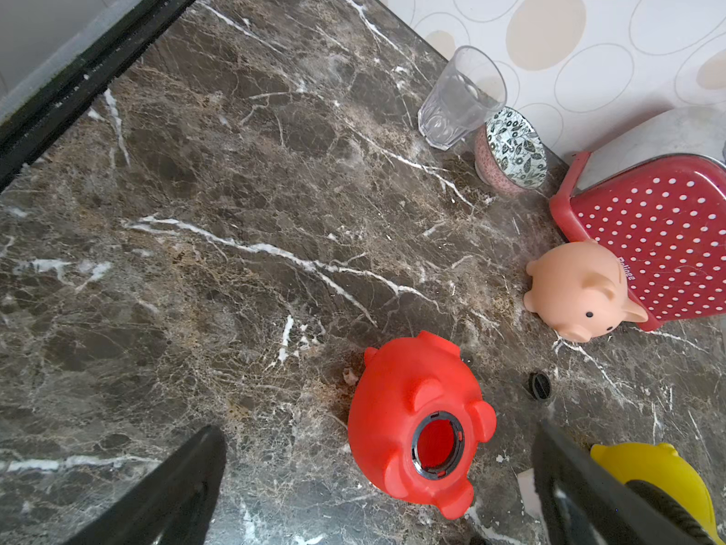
Would a gripper moving from the pale pink piggy bank @ (579, 298) to the red plastic piggy bank @ (419, 421) need to go rightward in the frame? No
If the pale pink piggy bank @ (579, 298) had to be moved to sit on the centre marker, should it go right or left? Left
